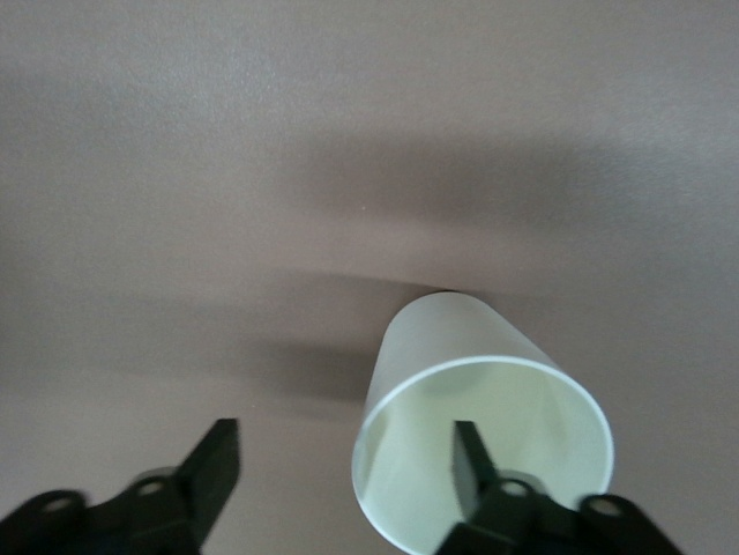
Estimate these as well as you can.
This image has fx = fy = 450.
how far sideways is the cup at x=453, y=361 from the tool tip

Right 32 millimeters.

